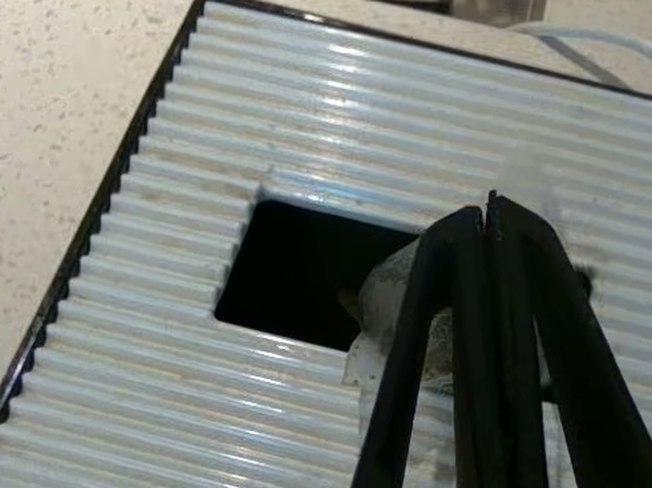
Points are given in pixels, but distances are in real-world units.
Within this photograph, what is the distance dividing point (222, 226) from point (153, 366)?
0.102 feet

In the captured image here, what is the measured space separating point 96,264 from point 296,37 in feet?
0.229

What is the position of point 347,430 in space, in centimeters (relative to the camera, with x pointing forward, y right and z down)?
(15.3, 0.4, 3.3)

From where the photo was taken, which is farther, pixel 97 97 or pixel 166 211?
pixel 97 97

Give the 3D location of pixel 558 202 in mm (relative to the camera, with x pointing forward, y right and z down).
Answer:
(174, 48, -9)

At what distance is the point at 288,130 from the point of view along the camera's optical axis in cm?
18.5

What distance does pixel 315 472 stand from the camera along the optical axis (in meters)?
0.149

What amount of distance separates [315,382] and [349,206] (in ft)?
0.124

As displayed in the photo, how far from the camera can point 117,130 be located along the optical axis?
14.45 inches

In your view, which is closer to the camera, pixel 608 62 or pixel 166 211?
pixel 166 211

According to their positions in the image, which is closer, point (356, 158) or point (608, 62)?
point (356, 158)

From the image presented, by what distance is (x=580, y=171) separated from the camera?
177mm

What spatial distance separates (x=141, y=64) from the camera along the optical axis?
1.266 feet

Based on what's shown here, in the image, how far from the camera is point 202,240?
0.565 ft

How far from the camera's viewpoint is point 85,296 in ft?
0.550

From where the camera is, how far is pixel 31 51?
1.272ft

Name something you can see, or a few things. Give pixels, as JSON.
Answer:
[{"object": "tea bag", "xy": [392, 308]}]

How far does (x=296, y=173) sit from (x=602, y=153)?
6.5 cm
